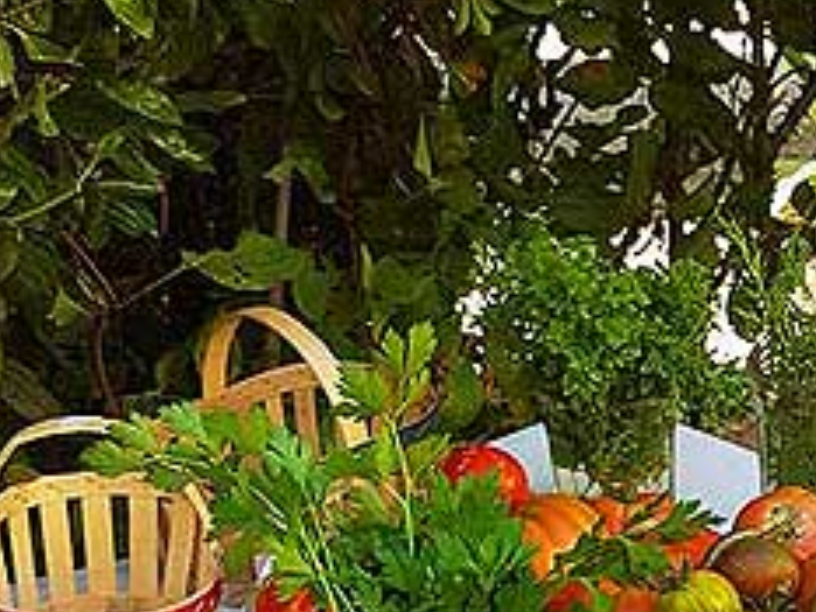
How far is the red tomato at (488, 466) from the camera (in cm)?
163.6
